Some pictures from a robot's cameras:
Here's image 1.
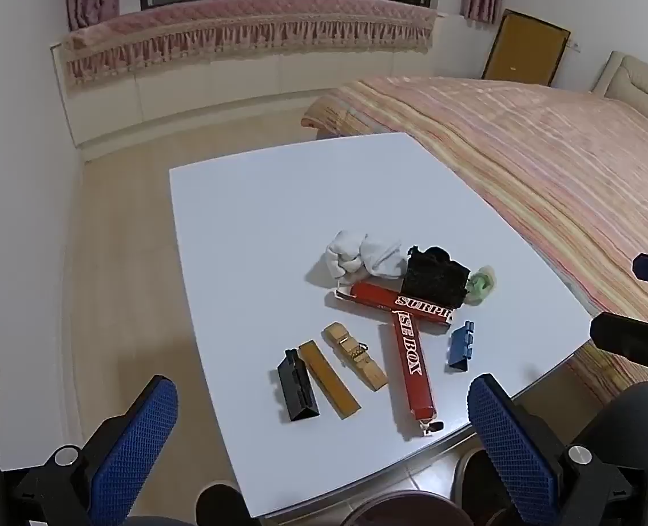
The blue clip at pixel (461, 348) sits 23 centimeters from the camera.
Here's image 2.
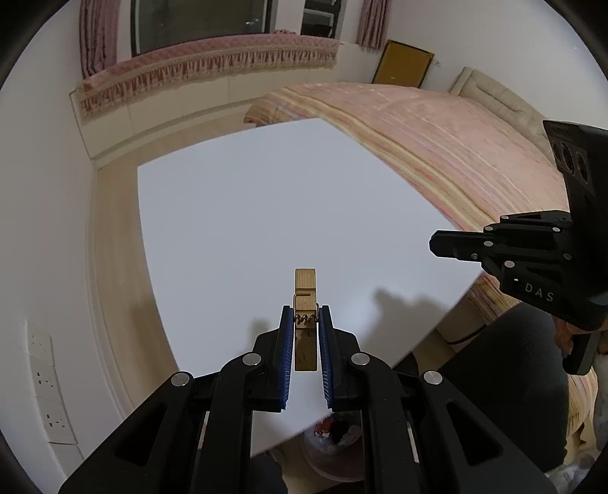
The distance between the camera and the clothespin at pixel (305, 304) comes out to 12 centimeters.
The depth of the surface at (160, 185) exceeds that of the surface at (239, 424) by 20 centimeters.
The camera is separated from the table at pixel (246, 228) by 23 centimeters.
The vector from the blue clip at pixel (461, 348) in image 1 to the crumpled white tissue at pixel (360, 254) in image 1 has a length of 11 centimeters.
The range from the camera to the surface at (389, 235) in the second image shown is 24 centimeters.
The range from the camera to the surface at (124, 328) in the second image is 57 centimeters.
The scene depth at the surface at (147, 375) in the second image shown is 51 centimeters.
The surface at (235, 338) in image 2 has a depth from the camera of 17 centimeters.
